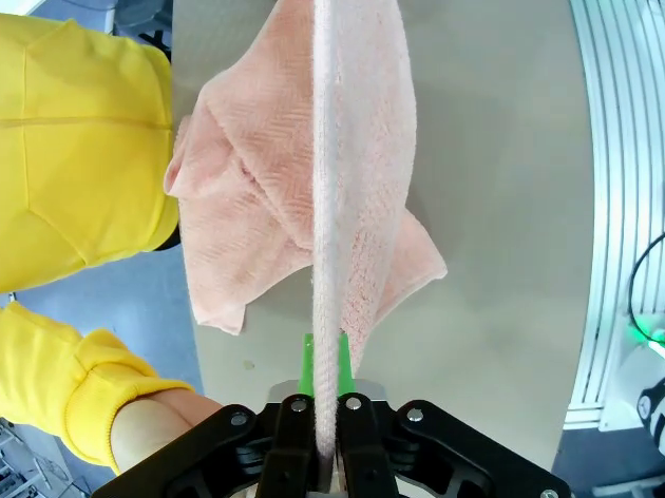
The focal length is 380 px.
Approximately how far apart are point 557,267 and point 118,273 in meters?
1.96

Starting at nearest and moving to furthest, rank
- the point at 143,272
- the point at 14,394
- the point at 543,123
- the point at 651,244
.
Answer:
the point at 14,394, the point at 543,123, the point at 651,244, the point at 143,272

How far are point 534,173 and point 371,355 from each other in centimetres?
32.6

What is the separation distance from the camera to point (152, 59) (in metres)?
0.53

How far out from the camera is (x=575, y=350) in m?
0.44

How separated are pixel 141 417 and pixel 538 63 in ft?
1.74

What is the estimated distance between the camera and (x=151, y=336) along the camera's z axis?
5.895 ft

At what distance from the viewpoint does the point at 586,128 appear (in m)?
0.39

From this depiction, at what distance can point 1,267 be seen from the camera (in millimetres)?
325

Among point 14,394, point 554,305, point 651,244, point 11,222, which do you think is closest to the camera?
point 14,394

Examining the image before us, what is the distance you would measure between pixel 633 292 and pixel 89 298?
2393 millimetres

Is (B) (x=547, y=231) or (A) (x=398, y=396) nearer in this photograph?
(B) (x=547, y=231)

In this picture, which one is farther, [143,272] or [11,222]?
[143,272]

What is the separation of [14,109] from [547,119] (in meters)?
0.63

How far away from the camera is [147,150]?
19.89 inches

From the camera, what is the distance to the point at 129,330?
1.84 meters

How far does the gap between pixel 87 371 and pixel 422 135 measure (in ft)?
1.41

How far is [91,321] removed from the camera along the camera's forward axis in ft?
6.36

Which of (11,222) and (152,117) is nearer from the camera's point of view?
(11,222)

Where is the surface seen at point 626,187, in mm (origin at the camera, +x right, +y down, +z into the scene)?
(487, -104, 498)

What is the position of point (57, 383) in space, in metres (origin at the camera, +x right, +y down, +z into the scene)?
(-0.202, 0.098, 0.218)

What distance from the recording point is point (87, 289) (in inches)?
74.76

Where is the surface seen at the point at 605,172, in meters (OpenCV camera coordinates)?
(0.444, -0.126, 0.506)
